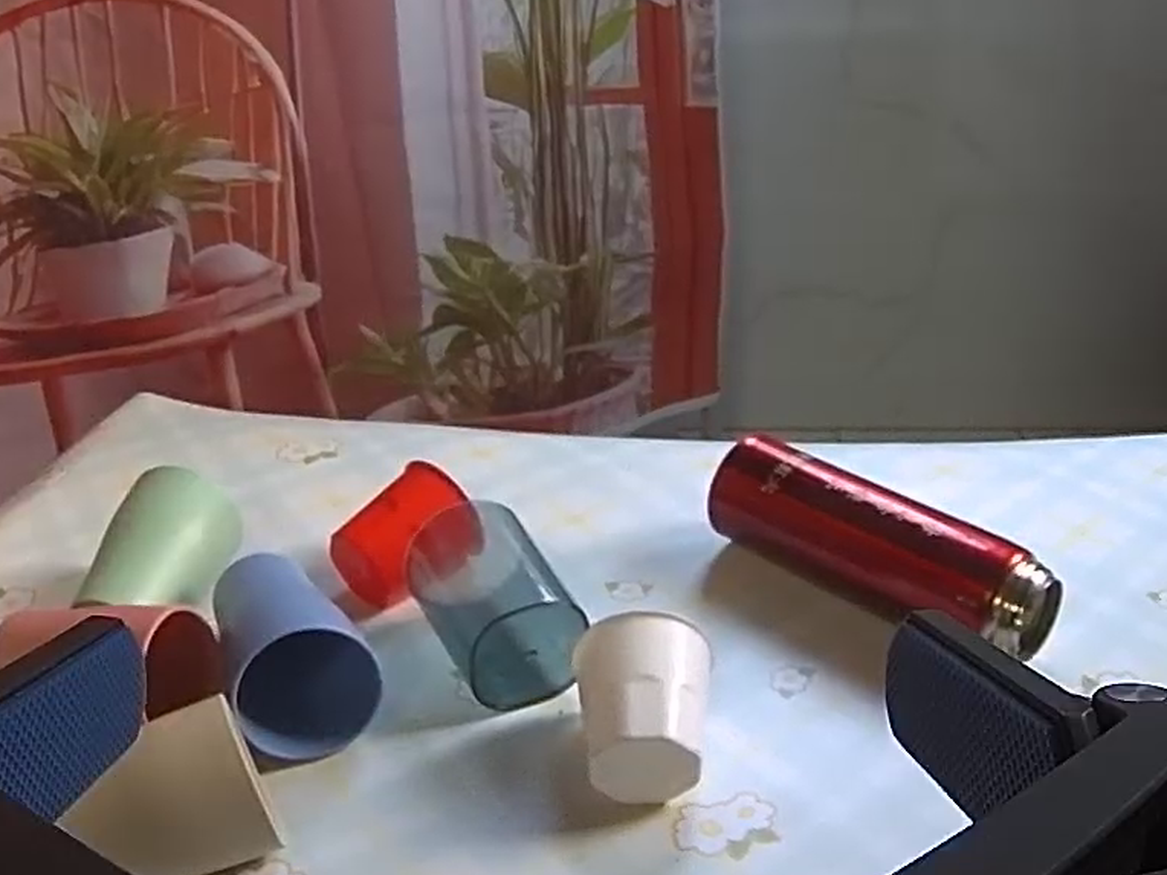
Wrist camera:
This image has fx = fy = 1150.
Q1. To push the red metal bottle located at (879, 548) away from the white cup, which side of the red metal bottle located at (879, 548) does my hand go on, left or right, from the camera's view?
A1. left

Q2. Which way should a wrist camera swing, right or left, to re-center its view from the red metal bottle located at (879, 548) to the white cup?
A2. left

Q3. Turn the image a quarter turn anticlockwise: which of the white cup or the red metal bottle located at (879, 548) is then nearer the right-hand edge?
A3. the white cup

